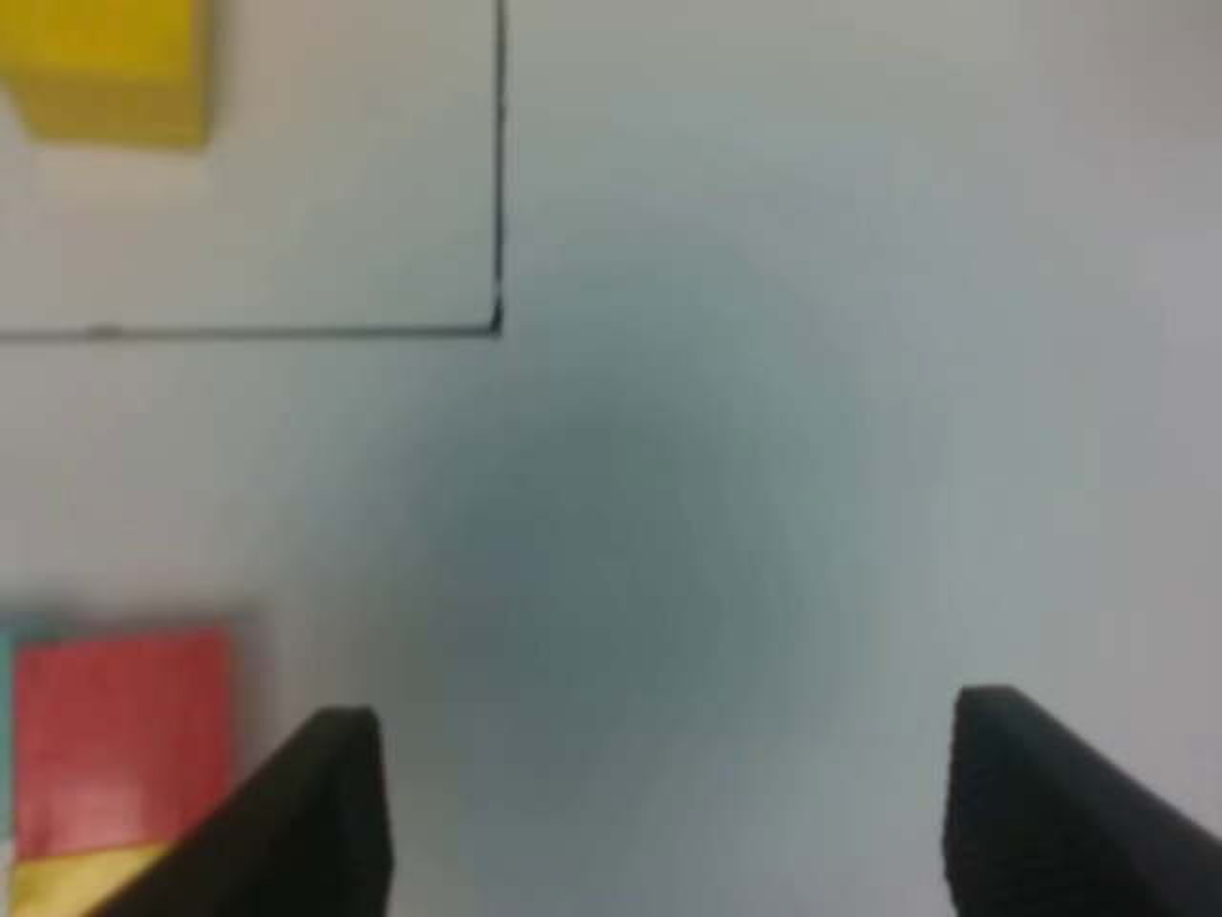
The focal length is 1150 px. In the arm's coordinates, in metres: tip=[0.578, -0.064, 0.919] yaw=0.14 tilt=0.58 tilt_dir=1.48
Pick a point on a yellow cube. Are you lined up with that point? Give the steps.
Yellow cube: pixel (104, 71)
Where the gripper would land: (534, 707)
Error right in the picture: about -0.088 m
Error up in the picture: about 0.127 m
Picture right, in the arm's axes = (cos(yaw), sin(yaw)) = (cos(0.14), sin(0.14)) = (0.990, 0.140)
Picture up, in the arm's axes = (-sin(yaw), cos(yaw)) = (-0.140, 0.990)
Move = error right * picture right + error up * picture up = -0.088 * (0.990, 0.140) + 0.127 * (-0.140, 0.990) = (-0.105, 0.113) m
Goal = tip + move = (0.578, -0.064) + (-0.105, 0.113) = (0.473, 0.049) m
Distance to move = sqrt((-0.105)^2 + 0.113^2) = 0.154 m
Lined up (within 0.02 m)? 0.154 >= 0.02, so no
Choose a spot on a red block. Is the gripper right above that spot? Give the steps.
Red block: pixel (121, 730)
Where the gripper would land: (534, 707)
Error right in the picture: about -0.080 m
Error up in the picture: about -0.002 m
Picture right, in the arm's axes = (cos(yaw), sin(yaw)) = (cos(0.14), sin(0.14)) = (0.990, 0.140)
Picture up, in the arm's axes = (-sin(yaw), cos(yaw)) = (-0.140, 0.990)
Move = error right * picture right + error up * picture up = -0.080 * (0.990, 0.140) + (-0.002) * (-0.140, 0.990) = (-0.079, -0.013) m
Goal = tip + move = (0.578, -0.064) + (-0.079, -0.013) = (0.499, -0.077) m
Distance to move = sqrt((-0.079)^2 + (-0.013)^2) = 0.080 m
Lined up (within 0.02 m)? 0.080 >= 0.02, so no
